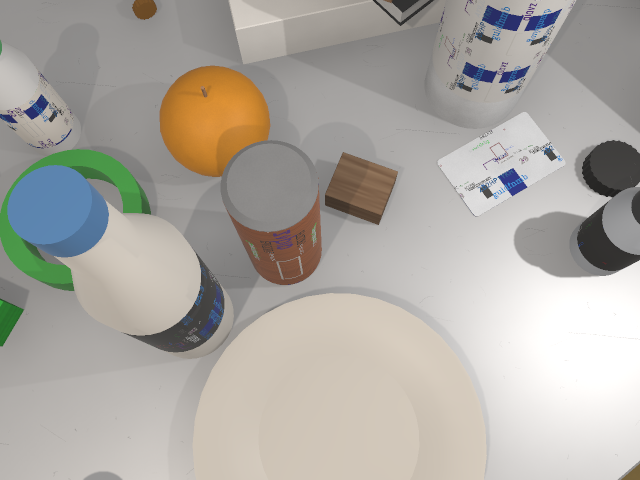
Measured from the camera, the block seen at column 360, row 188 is 43.5 centimeters away.
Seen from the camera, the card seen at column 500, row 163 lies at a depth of 46.4 centimeters.
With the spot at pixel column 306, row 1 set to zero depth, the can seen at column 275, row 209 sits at -14.3 centimeters.
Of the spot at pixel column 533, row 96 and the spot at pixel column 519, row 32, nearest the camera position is the spot at pixel column 519, row 32.
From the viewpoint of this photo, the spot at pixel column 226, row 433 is 39.7 centimeters away.
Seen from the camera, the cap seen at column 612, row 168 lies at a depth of 44.6 centimeters.
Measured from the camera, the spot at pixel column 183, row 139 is 40.7 centimeters away.
